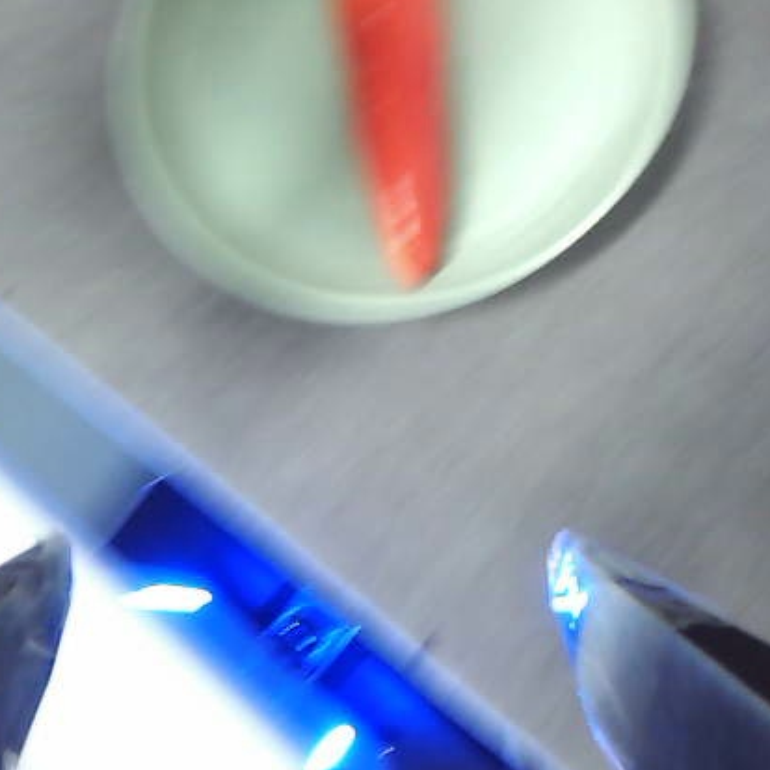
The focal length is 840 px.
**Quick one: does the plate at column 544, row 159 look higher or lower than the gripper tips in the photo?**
Higher

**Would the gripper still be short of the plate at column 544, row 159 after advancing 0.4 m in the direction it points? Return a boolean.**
False

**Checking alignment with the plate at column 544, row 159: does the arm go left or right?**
Right

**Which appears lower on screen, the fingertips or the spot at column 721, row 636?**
The spot at column 721, row 636

